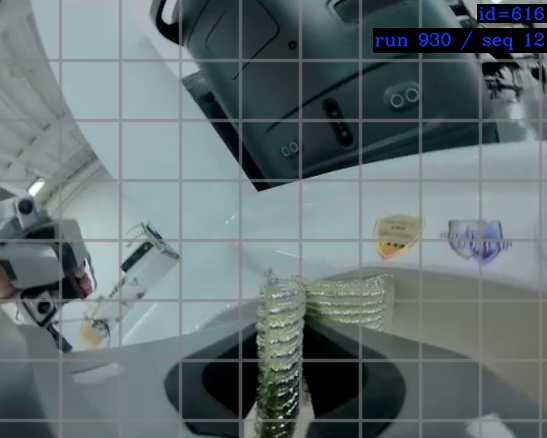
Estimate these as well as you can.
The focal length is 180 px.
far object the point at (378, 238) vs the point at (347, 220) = The point at (347, 220)
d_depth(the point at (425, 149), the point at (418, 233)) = 5 inches
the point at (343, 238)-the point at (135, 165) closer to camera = The point at (343, 238)
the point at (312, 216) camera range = 8 inches
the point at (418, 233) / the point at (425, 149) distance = 9 inches
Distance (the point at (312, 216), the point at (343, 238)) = 2 inches
